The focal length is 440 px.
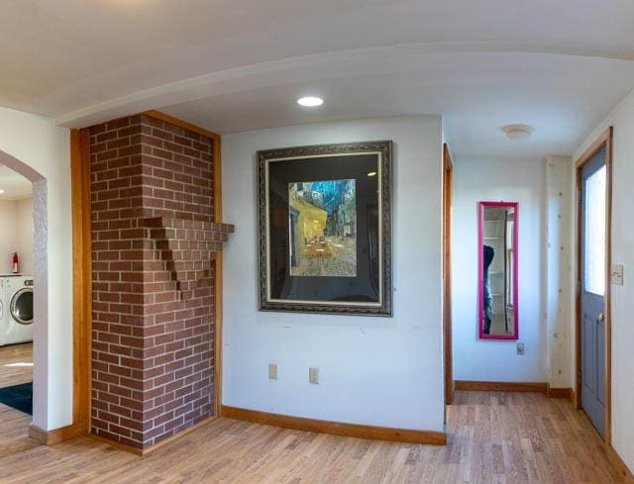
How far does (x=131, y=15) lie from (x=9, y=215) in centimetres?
668

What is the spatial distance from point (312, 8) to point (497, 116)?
65.4 inches

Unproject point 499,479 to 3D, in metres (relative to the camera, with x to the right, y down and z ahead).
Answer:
(0.98, 1.28, 2.39)

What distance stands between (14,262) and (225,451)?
19.4 feet

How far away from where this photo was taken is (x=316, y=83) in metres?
2.26

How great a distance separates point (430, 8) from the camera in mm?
1570

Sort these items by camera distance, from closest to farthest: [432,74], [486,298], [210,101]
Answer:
1. [432,74]
2. [210,101]
3. [486,298]

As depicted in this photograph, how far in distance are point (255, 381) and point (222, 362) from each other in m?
0.30

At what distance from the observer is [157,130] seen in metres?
2.82

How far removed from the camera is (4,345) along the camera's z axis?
5707 mm

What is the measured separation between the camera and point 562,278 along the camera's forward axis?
3842 millimetres

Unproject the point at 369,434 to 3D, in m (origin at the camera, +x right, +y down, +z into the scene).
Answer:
(0.34, 1.25, 2.89)

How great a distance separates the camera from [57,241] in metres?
2.88

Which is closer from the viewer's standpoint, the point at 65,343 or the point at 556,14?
the point at 556,14

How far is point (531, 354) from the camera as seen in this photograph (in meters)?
3.93

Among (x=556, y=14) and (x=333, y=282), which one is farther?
(x=333, y=282)

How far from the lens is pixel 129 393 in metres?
2.77

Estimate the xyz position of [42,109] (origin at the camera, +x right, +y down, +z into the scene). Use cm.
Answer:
(-168, -81, 271)

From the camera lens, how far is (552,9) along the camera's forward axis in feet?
5.09

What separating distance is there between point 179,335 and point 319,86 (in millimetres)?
1829

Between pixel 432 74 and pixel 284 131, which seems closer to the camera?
pixel 432 74

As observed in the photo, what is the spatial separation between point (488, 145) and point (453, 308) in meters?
1.46

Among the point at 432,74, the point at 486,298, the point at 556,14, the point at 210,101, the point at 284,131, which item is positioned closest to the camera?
the point at 556,14
